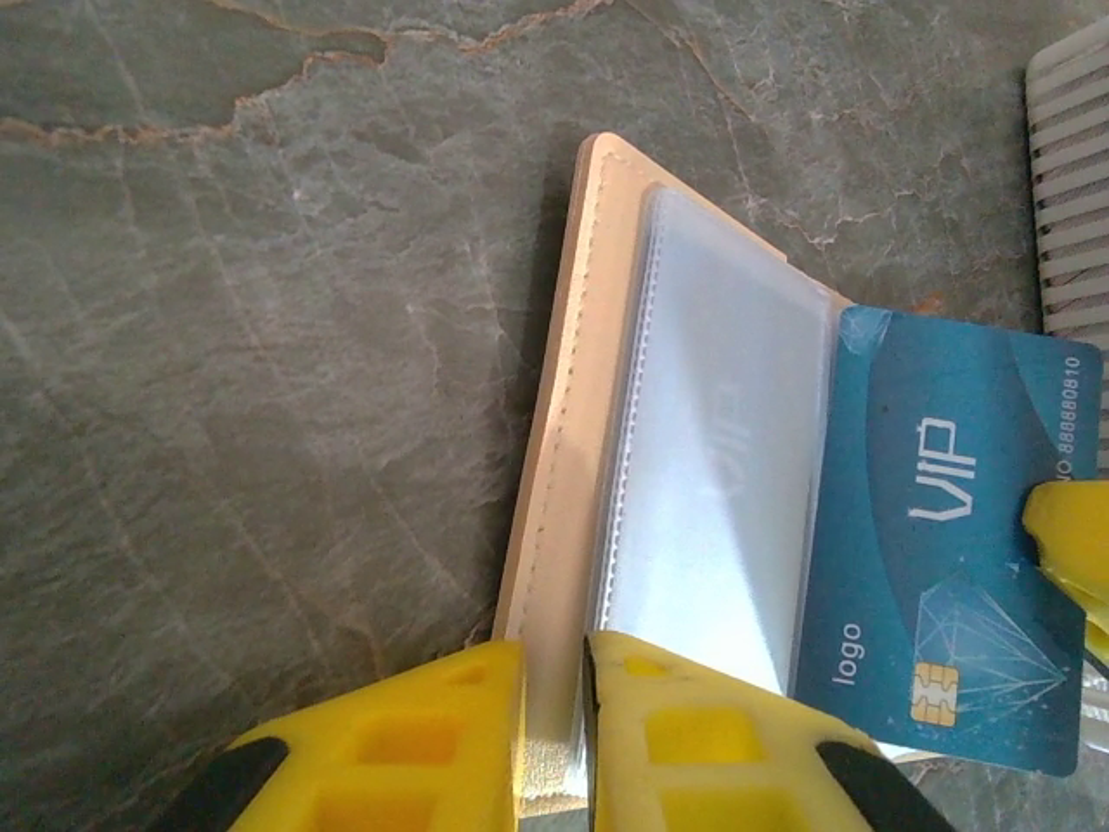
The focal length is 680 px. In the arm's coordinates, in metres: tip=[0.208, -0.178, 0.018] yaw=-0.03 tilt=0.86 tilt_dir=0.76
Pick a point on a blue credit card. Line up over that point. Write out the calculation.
Blue credit card: at (945, 520)
Where the gripper would land: (544, 666)
Error right in the image ≈ 0.084 m
Error up in the image ≈ 0.018 m
Image right, in the arm's axes = (cos(yaw), sin(yaw)) = (cos(-0.03), sin(-0.03)) = (1.000, -0.030)
Image up, in the arm's axes = (-sin(yaw), cos(yaw)) = (0.030, 1.000)
Move = error right × image right + error up × image up = 0.084 × (1.000, -0.030) + 0.018 × (0.030, 1.000) = (0.085, 0.015) m
Goal = tip + move = (0.208, -0.178) + (0.085, 0.015) = (0.293, -0.163) m
Distance to move = √(0.085² + 0.015²) = 0.086 m
Already lined up (within 0.02 m)? 0.086 ≥ 0.02, so no
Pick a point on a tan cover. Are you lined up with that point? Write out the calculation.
Tan cover: at (555, 434)
Where the gripper would land: (544, 666)
Error right in the image ≈ 0.000 m
Error up in the image ≈ 0.032 m
Image right, in the arm's axes = (cos(yaw), sin(yaw)) = (cos(-0.03), sin(-0.03)) = (1.000, -0.030)
Image up, in the arm's axes = (-sin(yaw), cos(yaw)) = (0.030, 1.000)
Move = error right × image right + error up × image up = 0.000 × (1.000, -0.030) + 0.032 × (0.030, 1.000) = (0.001, 0.032) m
Goal = tip + move = (0.208, -0.178) + (0.001, 0.032) = (0.209, -0.146) m
Distance to move = √(0.001² + 0.032²) = 0.032 m
Lined up (within 0.02 m)? 0.032 ≥ 0.02, so no
